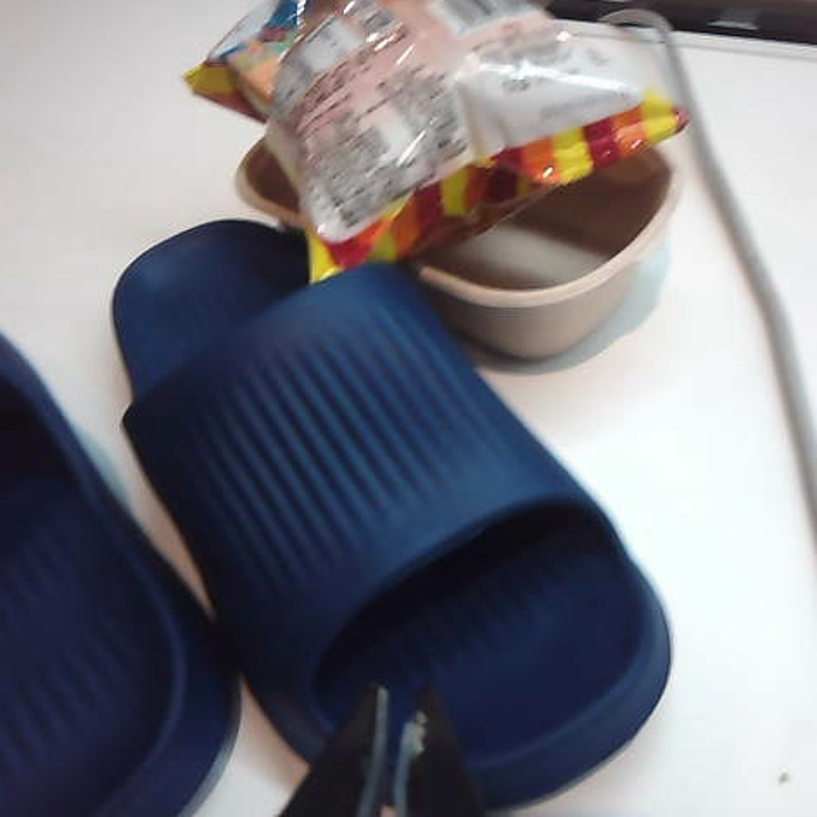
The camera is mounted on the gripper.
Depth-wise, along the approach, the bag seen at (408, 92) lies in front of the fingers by 8 inches.
